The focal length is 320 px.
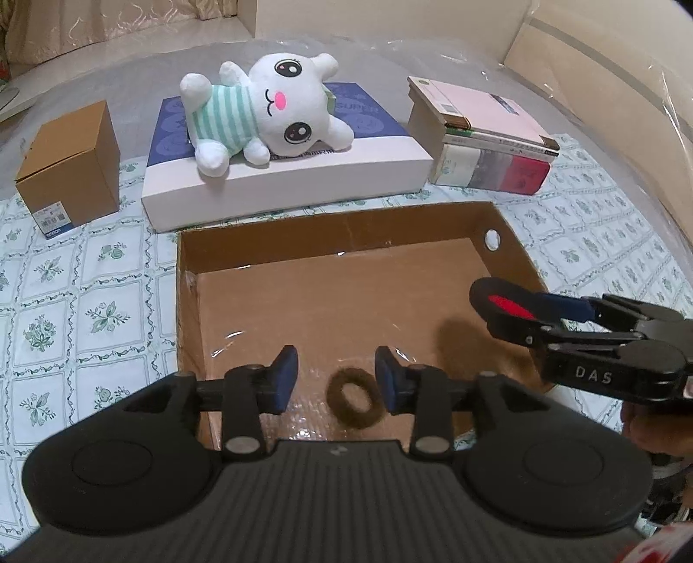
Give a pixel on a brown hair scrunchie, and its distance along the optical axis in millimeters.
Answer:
(355,396), 262 millimeters

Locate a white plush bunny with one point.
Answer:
[264, 113]

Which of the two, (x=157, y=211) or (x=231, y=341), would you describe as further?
(x=157, y=211)

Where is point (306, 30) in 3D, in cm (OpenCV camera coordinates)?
(-11.7, -87.7, 92.0)

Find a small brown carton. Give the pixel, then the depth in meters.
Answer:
(72, 167), 0.265 meters

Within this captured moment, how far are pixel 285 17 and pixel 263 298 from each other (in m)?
1.075

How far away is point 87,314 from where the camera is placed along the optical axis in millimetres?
260

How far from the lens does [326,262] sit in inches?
13.33

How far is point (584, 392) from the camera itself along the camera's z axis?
0.928 ft

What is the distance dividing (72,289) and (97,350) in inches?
3.60

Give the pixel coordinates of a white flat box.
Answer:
[286, 173]

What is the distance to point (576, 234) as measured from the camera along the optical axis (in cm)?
45.3

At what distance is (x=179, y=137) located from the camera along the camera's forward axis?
0.360 m

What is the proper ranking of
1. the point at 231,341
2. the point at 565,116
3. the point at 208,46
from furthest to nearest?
the point at 565,116, the point at 208,46, the point at 231,341

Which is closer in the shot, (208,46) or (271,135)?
(271,135)

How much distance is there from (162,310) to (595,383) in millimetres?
346

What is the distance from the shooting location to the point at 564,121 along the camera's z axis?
2.918 feet

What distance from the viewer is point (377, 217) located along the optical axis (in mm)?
317

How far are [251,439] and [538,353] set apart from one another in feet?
0.526

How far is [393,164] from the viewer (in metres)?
0.381

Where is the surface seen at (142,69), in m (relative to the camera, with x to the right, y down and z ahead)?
(-0.551, -0.577, 0.650)

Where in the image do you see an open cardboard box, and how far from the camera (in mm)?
(347, 230), 320 mm
